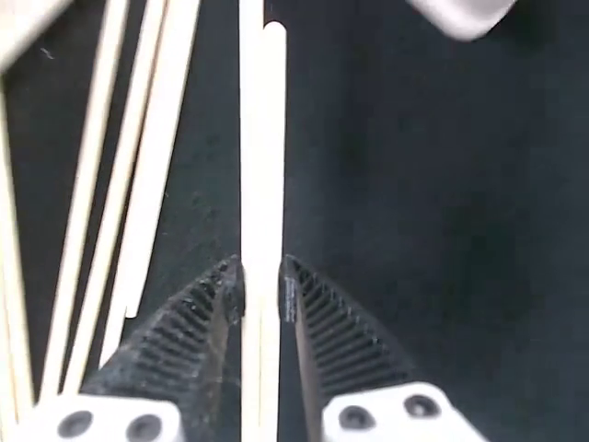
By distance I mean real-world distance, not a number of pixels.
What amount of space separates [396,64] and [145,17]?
108mm

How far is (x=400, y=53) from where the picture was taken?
18.7 centimetres

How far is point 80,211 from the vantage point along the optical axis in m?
0.170

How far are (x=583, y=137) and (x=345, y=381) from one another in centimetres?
18.8

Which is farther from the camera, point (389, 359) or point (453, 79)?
point (453, 79)

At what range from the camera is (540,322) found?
202 mm

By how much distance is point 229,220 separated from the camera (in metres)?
0.178

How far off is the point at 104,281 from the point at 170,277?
0.026 m

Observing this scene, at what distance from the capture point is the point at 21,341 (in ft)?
0.550

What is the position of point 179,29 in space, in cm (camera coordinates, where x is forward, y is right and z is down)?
(17.3, -4.5, -7.6)

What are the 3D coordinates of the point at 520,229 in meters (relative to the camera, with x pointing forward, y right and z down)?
(0.198, 0.109, 0.007)

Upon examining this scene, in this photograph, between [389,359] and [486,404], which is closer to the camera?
[389,359]

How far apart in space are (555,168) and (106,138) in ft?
0.668

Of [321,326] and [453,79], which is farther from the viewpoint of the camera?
[453,79]

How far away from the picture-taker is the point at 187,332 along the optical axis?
0.097 metres

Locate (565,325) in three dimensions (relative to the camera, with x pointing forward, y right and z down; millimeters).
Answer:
(204, 134, 54)

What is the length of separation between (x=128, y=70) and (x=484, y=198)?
0.545 ft

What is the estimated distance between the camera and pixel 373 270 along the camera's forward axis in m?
0.189

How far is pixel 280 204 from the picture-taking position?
0.178 meters

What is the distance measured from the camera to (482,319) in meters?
0.197

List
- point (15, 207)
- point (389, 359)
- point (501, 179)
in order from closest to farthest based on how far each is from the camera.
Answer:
point (389, 359) < point (15, 207) < point (501, 179)

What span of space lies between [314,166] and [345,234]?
1.31 inches

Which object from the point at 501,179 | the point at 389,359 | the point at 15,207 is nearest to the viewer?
the point at 389,359
